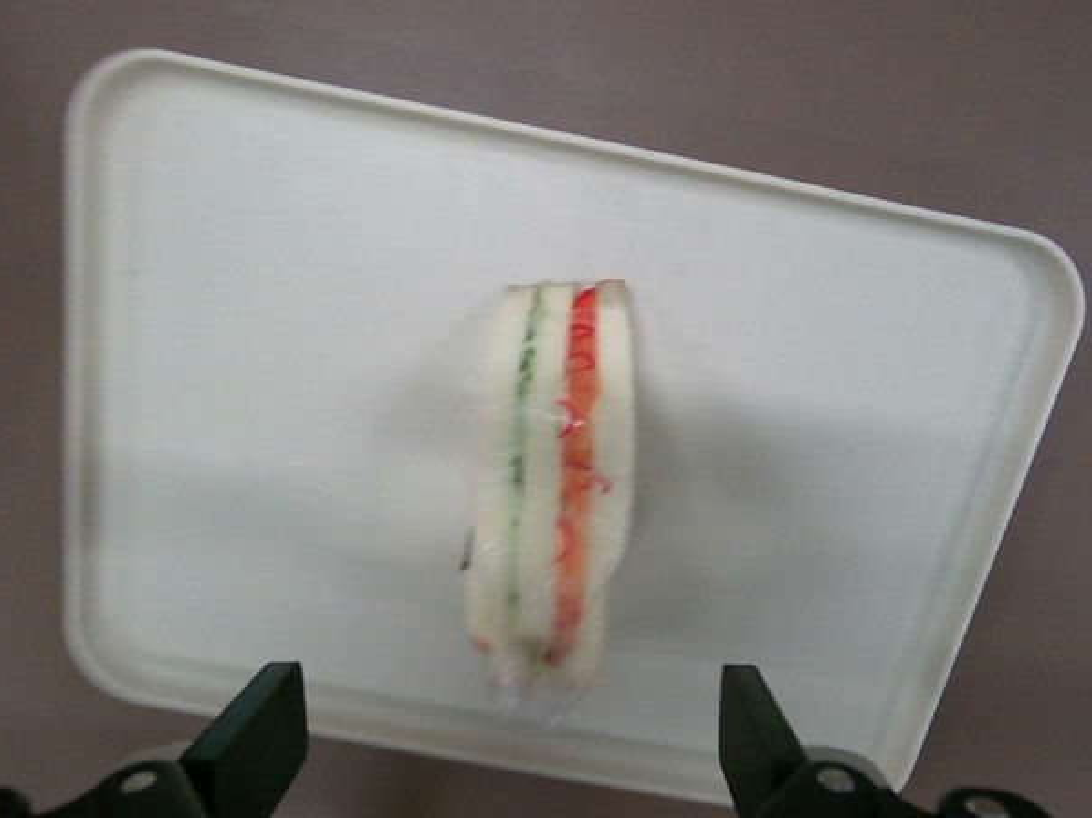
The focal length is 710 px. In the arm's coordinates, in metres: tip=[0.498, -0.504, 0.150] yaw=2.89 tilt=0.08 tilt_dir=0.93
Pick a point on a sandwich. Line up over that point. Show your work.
Sandwich: pixel (550, 484)
Going straight down, the gripper lands at: (533, 587)
Offset right in the picture ≈ 0.005 m
Offset up in the picture ≈ 0.026 m
Picture right, in the arm's axes = (cos(yaw), sin(yaw)) = (cos(2.89), sin(2.89)) = (-0.969, 0.249)
Picture up, in the arm's axes = (-sin(yaw), cos(yaw)) = (-0.249, -0.969)
Move = offset right × picture right + offset up × picture up = 0.005 × (-0.969, 0.249) + 0.026 × (-0.249, -0.969) = (-0.011, -0.024) m
New position = tip + move = (0.498, -0.504) + (-0.011, -0.024) = (0.487, -0.528) m
Length of the move = √((-0.011)² + (-0.024)²) = 0.026 m
Lined up before moving (within 0.02 m)? 0.026 ≥ 0.02, so no
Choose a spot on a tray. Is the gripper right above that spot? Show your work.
Tray: pixel (256, 364)
Going straight down, the gripper lands at: (533, 587)
Offset right in the picture ≈ -0.118 m
Offset up in the picture ≈ 0.056 m
Picture right, in the arm's axes = (cos(yaw), sin(yaw)) = (cos(2.89), sin(2.89)) = (-0.969, 0.249)
Picture up, in the arm's axes = (-sin(yaw), cos(yaw)) = (-0.249, -0.969)
Move = offset right × picture right + offset up × picture up = -0.118 × (-0.969, 0.249) + 0.056 × (-0.249, -0.969) = (0.100, -0.084) m
New position = tip + move = (0.498, -0.504) + (0.100, -0.084) = (0.598, -0.588) m
Length of the move = √(0.100² + (-0.084)²) = 0.131 m
Lined up (within 0.02 m)? 0.131 ≥ 0.02, so no
